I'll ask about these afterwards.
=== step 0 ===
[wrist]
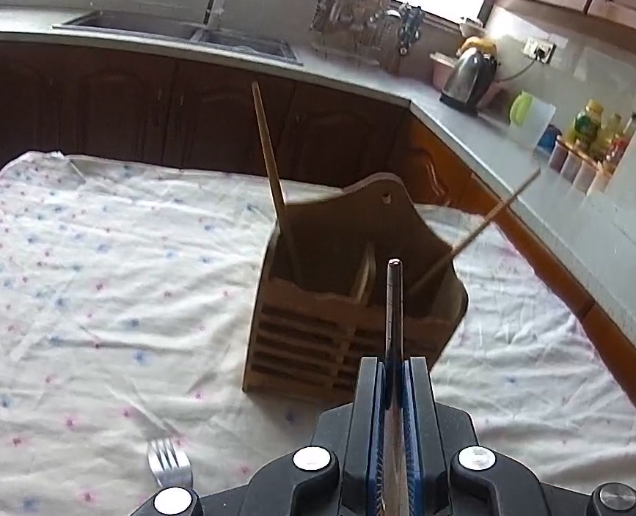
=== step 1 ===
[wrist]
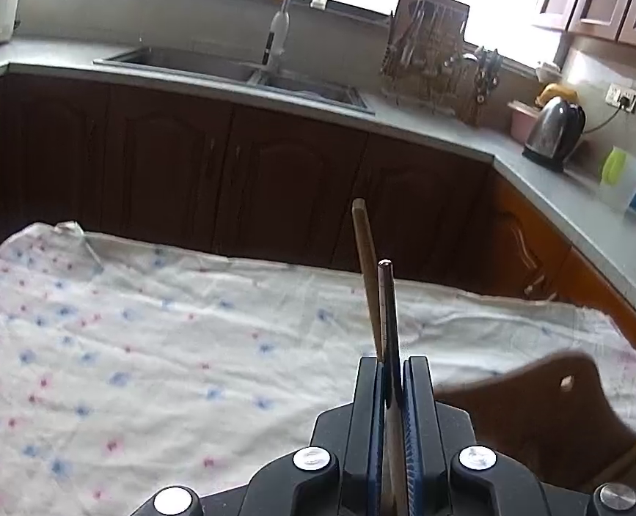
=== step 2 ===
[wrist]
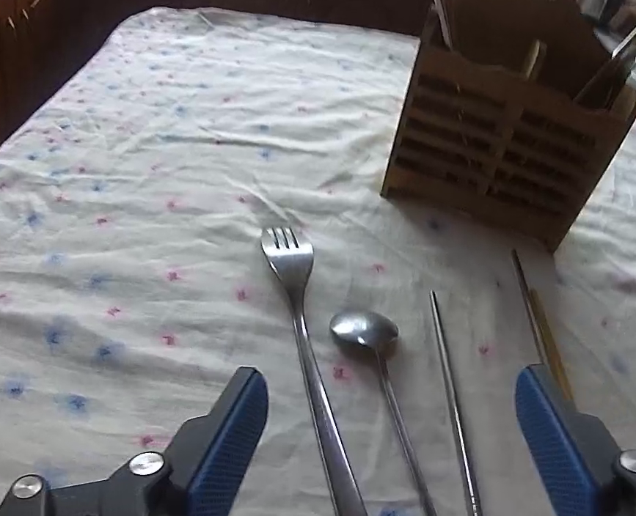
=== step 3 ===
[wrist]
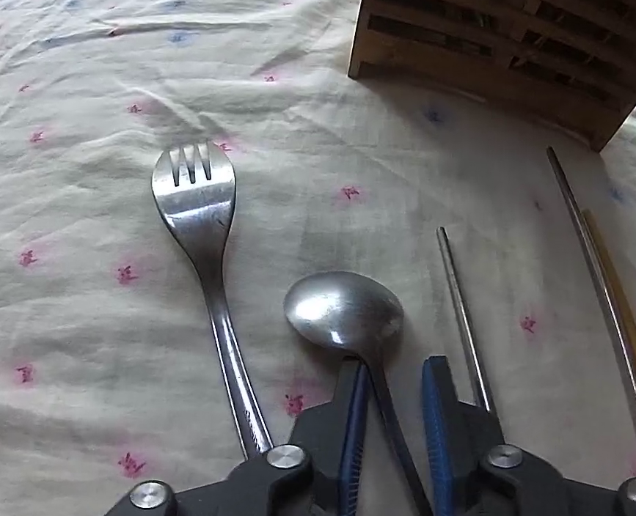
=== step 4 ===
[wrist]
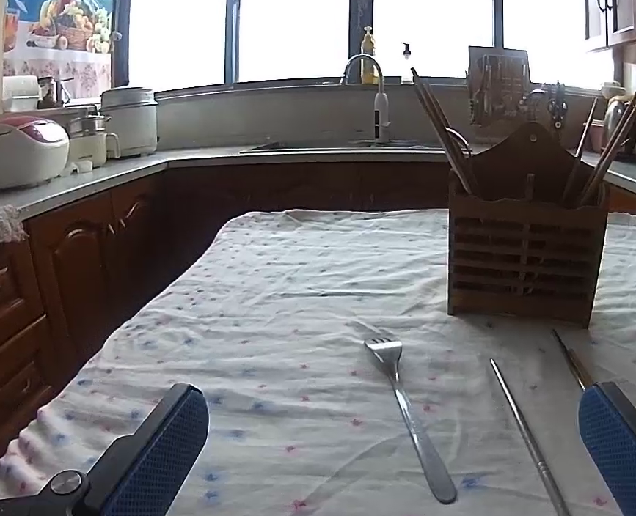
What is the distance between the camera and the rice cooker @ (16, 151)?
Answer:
Approx. 112.6 centimetres
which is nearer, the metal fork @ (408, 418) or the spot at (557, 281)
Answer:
The metal fork @ (408, 418)
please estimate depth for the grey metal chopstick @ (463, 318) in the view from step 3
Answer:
Approx. 14.3 centimetres
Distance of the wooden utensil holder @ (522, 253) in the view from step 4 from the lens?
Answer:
Approx. 39.2 centimetres
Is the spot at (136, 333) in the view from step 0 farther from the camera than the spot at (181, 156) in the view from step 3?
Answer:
Yes
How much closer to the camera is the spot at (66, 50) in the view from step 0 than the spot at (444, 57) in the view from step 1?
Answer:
56.1 centimetres
